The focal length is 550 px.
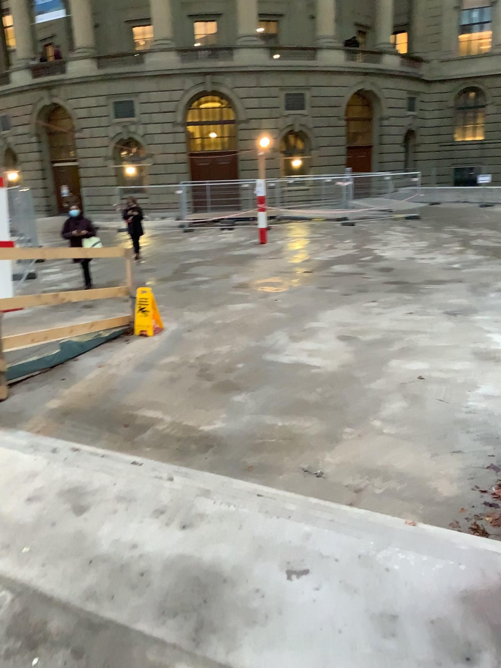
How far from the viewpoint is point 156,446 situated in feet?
14.8

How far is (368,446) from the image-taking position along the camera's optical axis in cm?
435

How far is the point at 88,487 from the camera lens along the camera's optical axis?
8.10ft

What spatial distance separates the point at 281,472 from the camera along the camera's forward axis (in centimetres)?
406

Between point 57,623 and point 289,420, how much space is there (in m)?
3.28

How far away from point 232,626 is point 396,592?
535 millimetres

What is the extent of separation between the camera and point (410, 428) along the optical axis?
15.1 ft

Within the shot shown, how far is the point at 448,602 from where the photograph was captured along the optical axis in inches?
67.8

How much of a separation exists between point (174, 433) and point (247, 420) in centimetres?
65

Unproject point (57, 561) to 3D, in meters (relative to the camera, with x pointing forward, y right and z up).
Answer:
(2.00, -0.69, -0.85)

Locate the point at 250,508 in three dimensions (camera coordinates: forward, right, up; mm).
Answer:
(2311, 5, -761)

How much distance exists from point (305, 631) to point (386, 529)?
73cm

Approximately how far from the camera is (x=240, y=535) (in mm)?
2078

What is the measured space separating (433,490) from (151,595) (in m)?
2.48

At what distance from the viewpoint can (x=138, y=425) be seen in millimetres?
4867

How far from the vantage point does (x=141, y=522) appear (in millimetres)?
2217

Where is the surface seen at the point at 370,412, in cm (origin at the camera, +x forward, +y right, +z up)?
(491, 108, -76)
